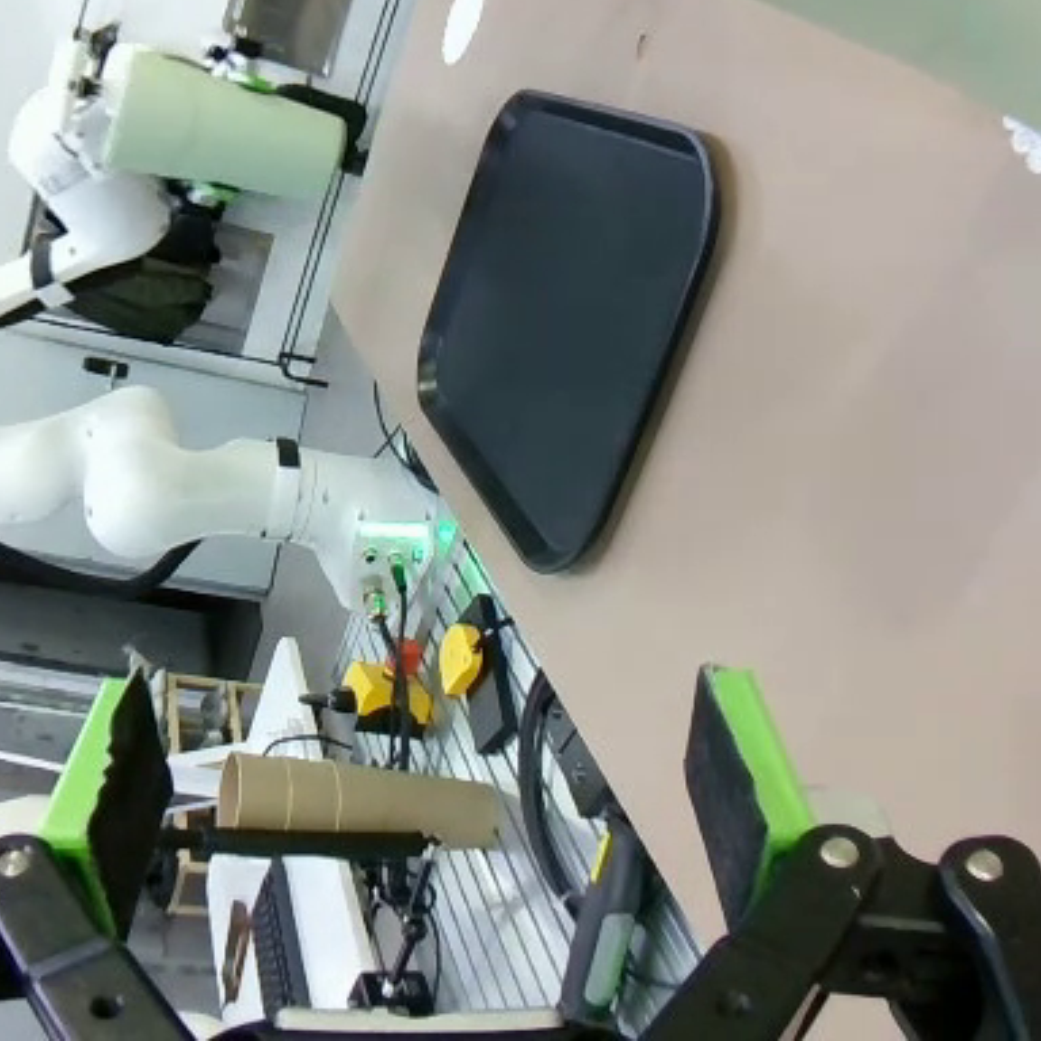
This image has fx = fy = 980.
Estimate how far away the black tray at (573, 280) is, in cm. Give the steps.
Actual size ≈ 26.5 cm
Opposite edges: (496, 517), (627, 115)
Size in pixels = √((627 - 496)² + (517 - 115)²) = 423 px
Depth = focal length · actual size / size in pixels = 980 · 26.5 / 423 = 61.4 cm
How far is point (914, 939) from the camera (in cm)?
8.5
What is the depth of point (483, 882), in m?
0.849
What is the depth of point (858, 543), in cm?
35.0
